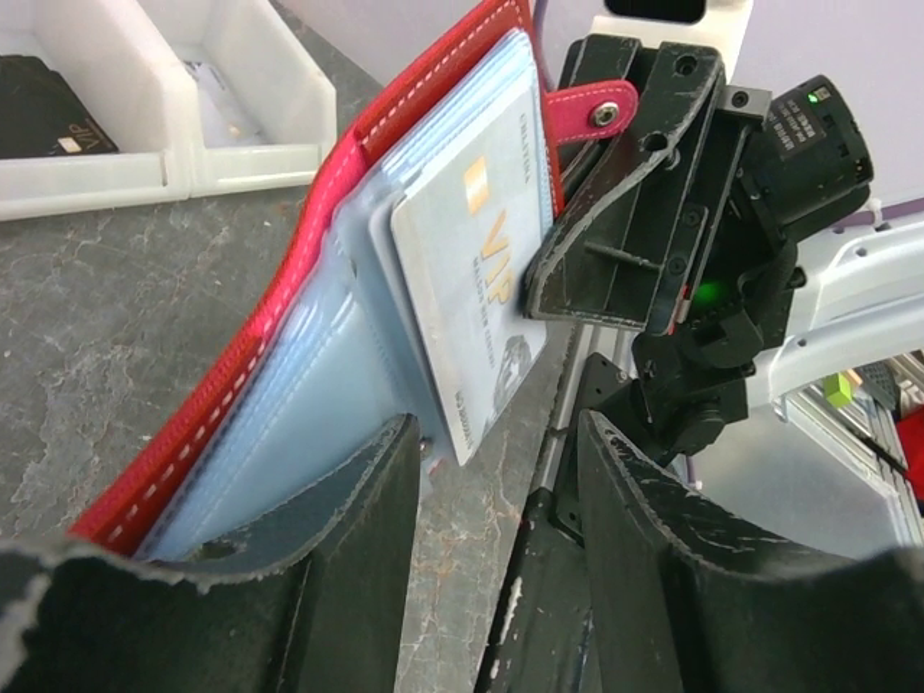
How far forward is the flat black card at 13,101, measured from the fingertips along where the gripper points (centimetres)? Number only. 26.8
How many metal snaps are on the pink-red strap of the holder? One
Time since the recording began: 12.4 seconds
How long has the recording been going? 12.4 seconds
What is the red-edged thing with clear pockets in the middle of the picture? It is a card holder with clear plastic sleeves.
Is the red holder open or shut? Open
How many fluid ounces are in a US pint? 16 fluid ounces
